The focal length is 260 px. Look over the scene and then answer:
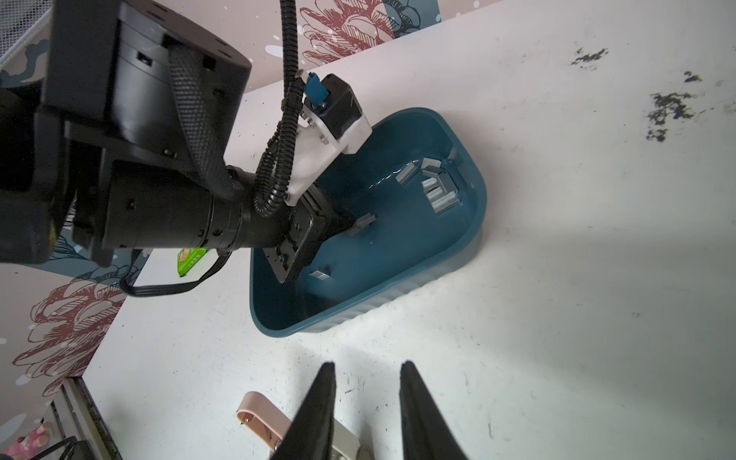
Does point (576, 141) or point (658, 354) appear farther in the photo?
point (576, 141)

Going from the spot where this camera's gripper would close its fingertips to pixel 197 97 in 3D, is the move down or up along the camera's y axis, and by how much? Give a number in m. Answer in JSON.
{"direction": "up", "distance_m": 0.105}

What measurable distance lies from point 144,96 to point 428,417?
158mm

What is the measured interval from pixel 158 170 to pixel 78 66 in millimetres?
50

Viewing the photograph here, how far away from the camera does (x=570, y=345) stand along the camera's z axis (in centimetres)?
18.2

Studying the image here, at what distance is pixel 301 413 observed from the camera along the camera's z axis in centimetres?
6.9

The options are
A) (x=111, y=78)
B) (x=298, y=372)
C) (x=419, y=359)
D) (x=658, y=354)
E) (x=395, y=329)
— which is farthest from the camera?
(x=298, y=372)

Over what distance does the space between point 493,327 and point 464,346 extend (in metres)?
0.027

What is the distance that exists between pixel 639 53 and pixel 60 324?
1.002 m

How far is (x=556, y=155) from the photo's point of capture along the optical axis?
23.7 cm

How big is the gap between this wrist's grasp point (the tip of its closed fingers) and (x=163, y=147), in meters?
0.134

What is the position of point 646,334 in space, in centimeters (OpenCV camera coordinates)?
(18.0, 6.5, 16.6)

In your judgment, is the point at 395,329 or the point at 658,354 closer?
the point at 658,354

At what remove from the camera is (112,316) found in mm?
604

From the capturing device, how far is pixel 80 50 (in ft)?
0.332

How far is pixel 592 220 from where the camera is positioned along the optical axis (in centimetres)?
20.5

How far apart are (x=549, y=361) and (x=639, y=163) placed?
163mm

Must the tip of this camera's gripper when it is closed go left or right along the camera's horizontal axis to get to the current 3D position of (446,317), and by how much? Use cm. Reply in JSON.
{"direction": "right", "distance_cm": 7.1}

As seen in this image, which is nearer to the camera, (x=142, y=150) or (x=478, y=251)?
(x=142, y=150)

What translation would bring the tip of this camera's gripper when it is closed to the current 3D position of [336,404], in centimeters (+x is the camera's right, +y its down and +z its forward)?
(-2.8, 10.8, 15.1)

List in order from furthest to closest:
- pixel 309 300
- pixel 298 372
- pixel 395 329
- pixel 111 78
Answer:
pixel 309 300 > pixel 298 372 > pixel 395 329 > pixel 111 78

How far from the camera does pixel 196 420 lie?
0.324 meters

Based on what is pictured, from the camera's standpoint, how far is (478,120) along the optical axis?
0.295 metres

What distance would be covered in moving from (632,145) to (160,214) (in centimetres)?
34.6

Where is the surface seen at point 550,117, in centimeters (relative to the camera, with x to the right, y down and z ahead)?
(18.1, -10.1, 25.5)

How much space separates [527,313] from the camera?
0.201 meters

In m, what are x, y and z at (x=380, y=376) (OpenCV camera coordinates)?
(0.012, 0.129, 0.236)
